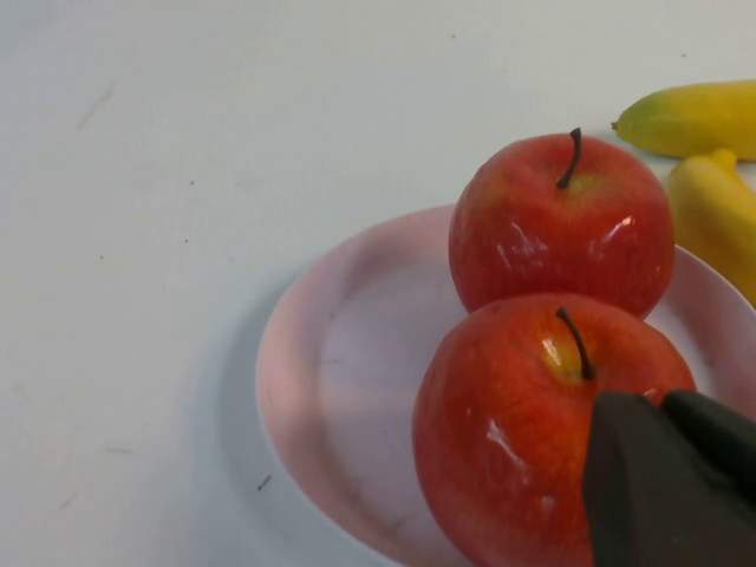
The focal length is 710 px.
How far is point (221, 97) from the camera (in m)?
0.47
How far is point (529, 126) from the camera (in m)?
0.41
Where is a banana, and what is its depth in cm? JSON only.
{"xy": [697, 118], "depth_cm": 36.0}
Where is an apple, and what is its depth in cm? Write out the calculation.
Location: (562, 213)
Edge pixels: (452, 217), (672, 225)
Apparent size = √((672 − 452)² + (225 − 217)²) = 220 px
Real size ≈ 7.3 cm
Distance from the camera = focal length × real size / apparent size = 710 × 7.3 / 220 = 23.6 cm
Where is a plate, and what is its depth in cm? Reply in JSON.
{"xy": [352, 336], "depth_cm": 29.7}
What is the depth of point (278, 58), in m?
0.50
